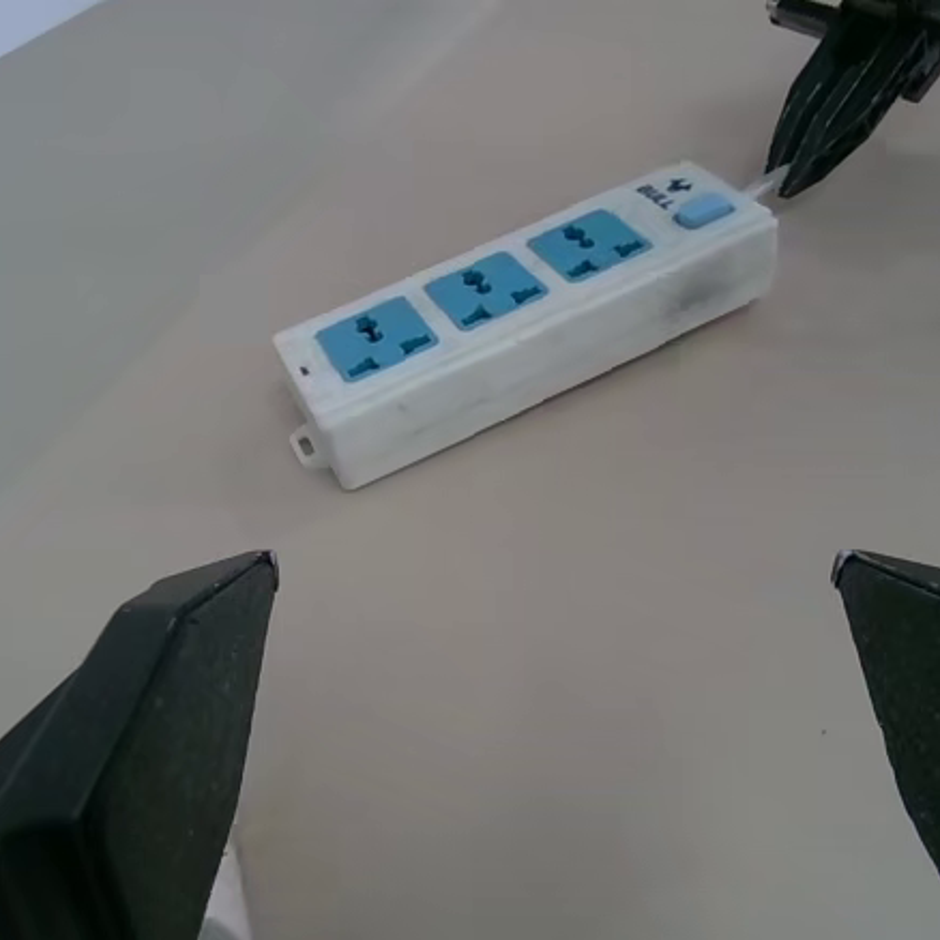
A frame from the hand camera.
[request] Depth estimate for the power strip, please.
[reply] 26.7 cm, roughly.
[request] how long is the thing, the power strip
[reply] Probably 17.2 cm.
